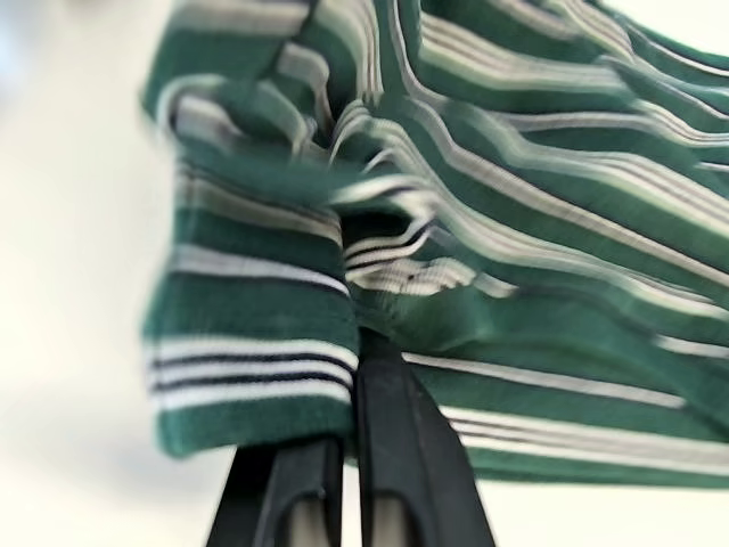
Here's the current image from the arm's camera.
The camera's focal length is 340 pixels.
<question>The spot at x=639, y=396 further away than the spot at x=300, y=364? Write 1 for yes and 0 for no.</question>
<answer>1</answer>
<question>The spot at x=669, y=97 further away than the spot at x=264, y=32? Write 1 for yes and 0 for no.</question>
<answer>1</answer>
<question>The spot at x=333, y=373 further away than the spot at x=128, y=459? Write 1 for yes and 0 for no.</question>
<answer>0</answer>
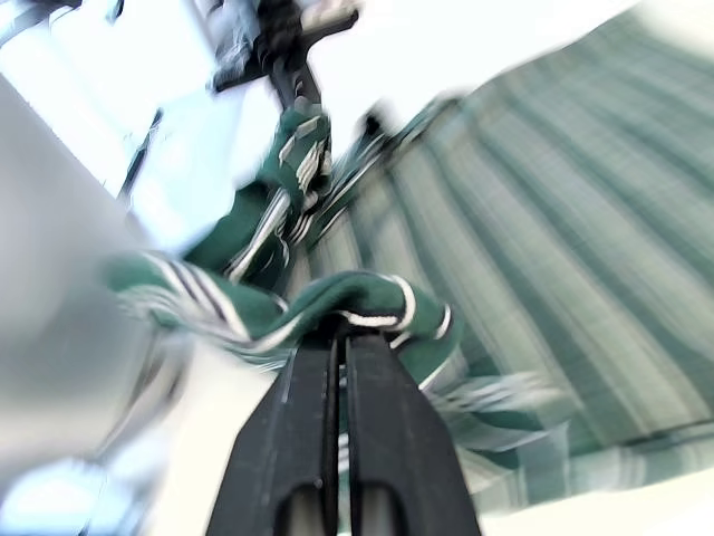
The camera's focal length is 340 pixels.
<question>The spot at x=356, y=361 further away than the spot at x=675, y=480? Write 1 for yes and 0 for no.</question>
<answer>0</answer>
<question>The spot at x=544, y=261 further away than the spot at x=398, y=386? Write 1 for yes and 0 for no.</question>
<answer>1</answer>
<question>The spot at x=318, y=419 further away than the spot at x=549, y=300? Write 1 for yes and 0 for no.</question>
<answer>0</answer>
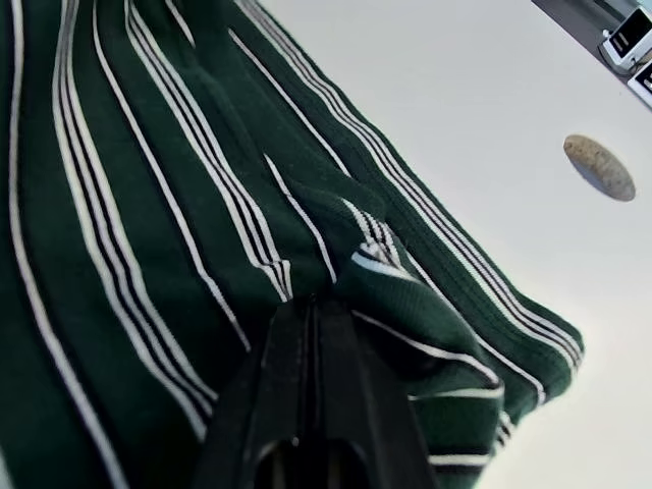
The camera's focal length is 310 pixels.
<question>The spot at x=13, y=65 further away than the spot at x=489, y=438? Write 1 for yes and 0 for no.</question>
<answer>1</answer>
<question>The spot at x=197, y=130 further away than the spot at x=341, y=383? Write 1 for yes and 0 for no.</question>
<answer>1</answer>
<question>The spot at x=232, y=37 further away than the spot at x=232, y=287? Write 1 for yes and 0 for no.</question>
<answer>1</answer>
